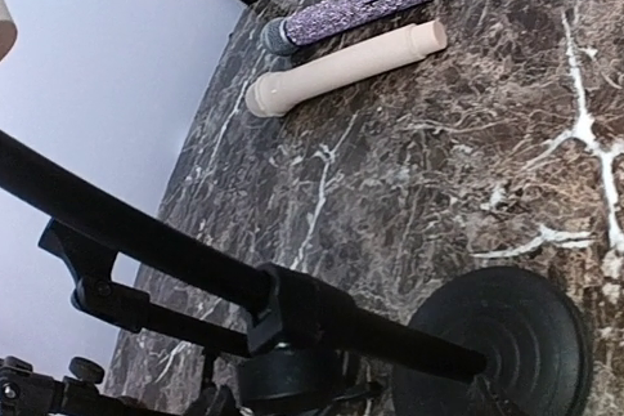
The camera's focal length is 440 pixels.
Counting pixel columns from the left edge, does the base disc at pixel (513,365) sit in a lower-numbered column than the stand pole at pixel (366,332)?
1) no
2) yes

1

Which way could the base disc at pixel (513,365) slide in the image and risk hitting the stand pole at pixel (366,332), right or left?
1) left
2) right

1

